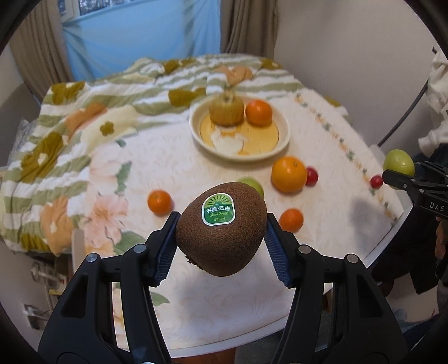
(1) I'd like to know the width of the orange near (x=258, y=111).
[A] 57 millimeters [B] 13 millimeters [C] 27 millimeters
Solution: A
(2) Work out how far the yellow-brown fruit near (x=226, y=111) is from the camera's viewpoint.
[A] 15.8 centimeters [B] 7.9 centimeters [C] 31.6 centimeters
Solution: C
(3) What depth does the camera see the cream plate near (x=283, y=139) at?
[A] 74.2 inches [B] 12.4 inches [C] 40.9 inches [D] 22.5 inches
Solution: B
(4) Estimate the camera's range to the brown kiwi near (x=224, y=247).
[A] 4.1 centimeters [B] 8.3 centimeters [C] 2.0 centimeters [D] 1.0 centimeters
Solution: B
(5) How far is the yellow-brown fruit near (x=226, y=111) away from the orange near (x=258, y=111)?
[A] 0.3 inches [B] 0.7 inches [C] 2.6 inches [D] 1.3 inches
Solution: C
